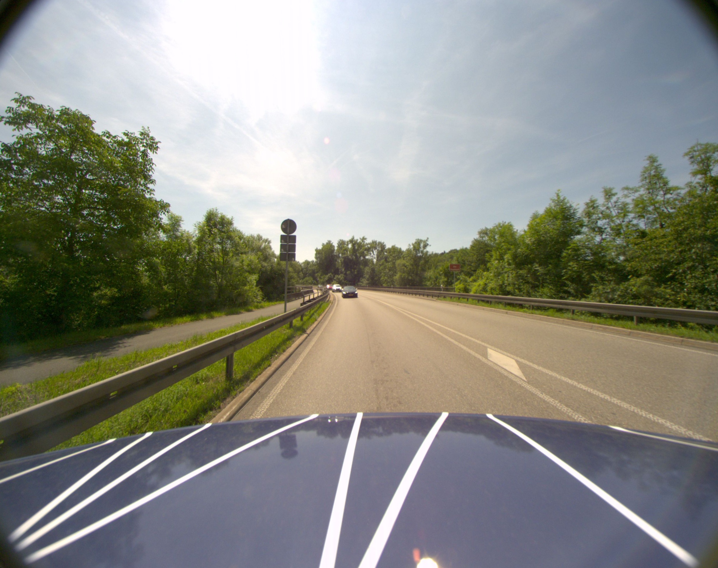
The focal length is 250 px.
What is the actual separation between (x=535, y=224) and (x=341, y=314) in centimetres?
1269

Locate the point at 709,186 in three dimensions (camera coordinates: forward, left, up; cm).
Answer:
(982, -1359, 391)

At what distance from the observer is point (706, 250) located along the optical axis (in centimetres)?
924

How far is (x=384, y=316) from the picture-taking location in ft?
42.8

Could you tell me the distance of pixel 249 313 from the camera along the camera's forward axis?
1347cm

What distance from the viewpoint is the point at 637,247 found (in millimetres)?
11155

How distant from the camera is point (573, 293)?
37.8ft

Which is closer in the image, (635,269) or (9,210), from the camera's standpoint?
(9,210)

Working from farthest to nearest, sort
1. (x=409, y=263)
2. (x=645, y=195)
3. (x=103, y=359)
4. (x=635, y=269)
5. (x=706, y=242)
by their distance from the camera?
(x=409, y=263)
(x=645, y=195)
(x=635, y=269)
(x=706, y=242)
(x=103, y=359)

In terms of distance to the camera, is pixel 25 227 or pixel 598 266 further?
pixel 598 266

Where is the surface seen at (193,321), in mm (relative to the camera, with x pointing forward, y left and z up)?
(10243, 6787, -1387)

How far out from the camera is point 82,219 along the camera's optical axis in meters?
7.40

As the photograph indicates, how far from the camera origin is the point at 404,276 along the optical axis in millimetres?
47840

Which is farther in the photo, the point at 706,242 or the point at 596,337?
the point at 706,242

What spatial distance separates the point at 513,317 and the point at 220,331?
1190 cm

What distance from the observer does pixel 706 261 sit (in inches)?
307

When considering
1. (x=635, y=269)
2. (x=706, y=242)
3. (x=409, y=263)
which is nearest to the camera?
(x=706, y=242)

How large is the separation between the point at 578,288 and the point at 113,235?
18.5 meters

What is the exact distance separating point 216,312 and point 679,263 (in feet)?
65.3

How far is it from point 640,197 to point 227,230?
825 inches

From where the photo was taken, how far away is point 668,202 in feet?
41.0

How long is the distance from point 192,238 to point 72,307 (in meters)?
7.24

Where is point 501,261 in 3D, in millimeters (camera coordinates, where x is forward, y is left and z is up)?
(18890, -10561, 1888)
